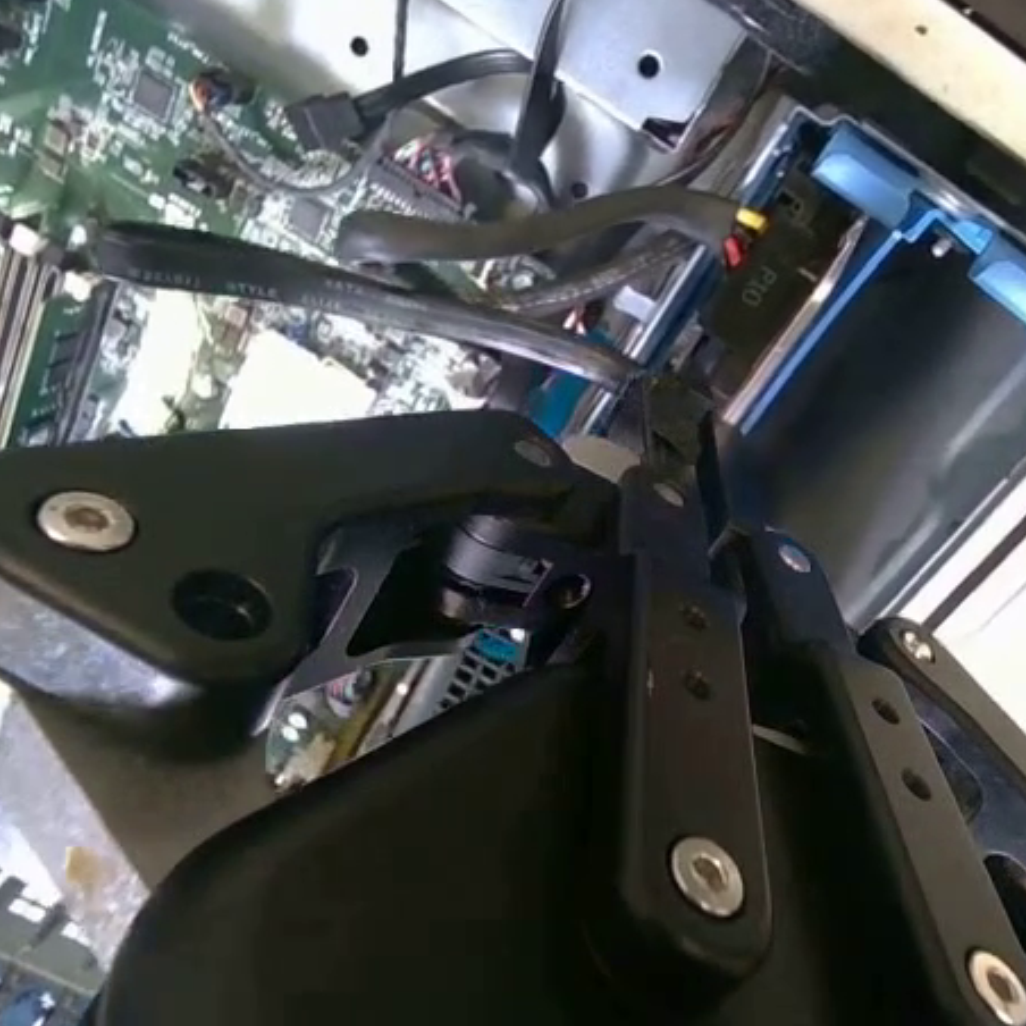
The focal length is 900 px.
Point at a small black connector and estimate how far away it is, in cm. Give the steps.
Position in the image: (325, 121)
Endpoints: (295, 135), (357, 108)
Span in pixels = sqrt((357 - 295)**2 + (135 - 108)**2) = 68 px
Physical span ~ 2.0 cm
Distance from the camera = focal length * physical span / span in pixels = 900 * 2.0 / 68 = 26.5 cm
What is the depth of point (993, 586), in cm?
35.2
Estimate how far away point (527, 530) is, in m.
0.10
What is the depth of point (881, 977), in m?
0.07
